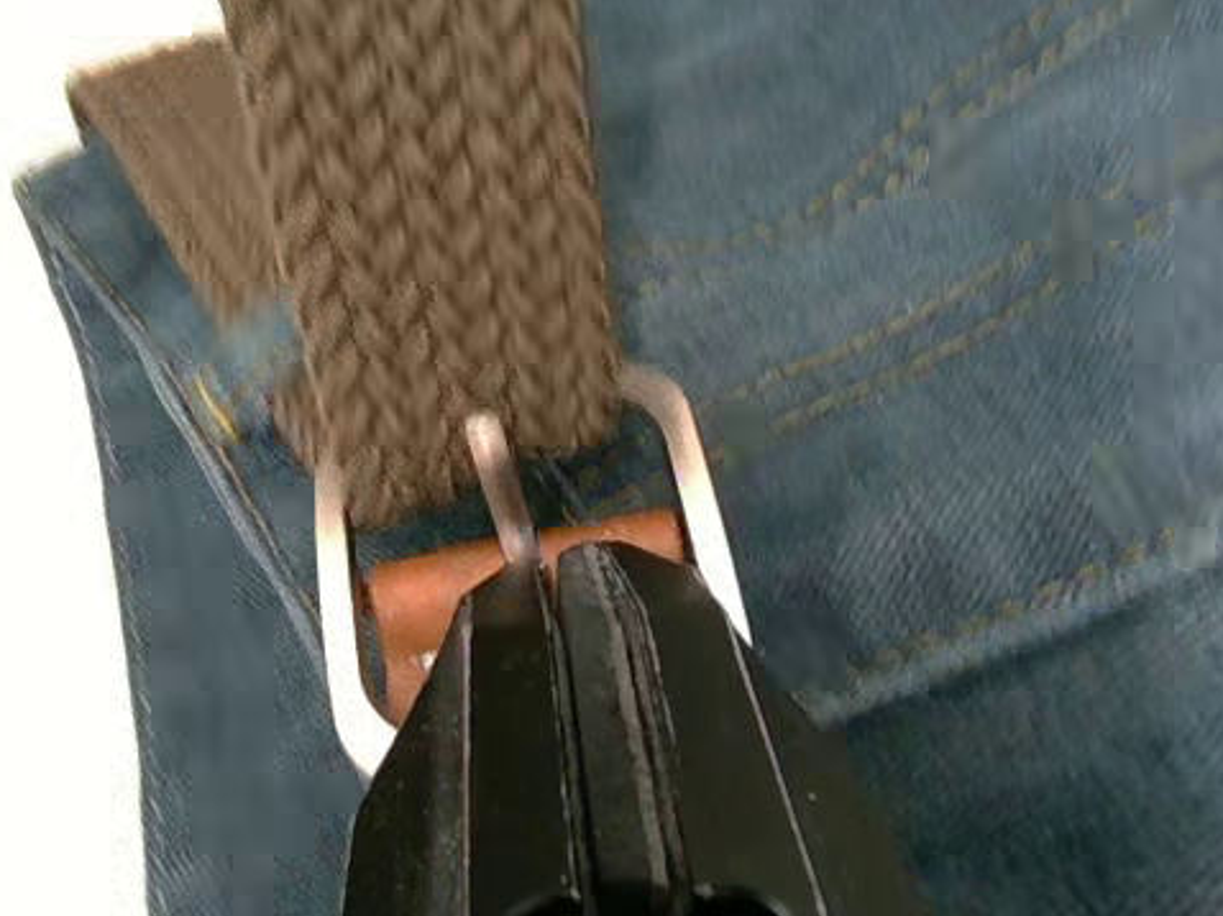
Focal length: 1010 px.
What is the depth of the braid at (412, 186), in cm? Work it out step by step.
True size ≈ 3.1 cm
Opposite edges: (263, 201), (594, 168)
Size in pixels = sqrt((594 - 263)^2 + (201 - 168)^2) = 333 px
Distance from the camera = focal length * true size / size in pixels = 1010 * 3.1 / 333 = 9.4 cm
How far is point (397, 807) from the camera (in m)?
0.065
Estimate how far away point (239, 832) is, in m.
0.114
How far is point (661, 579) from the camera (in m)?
0.079
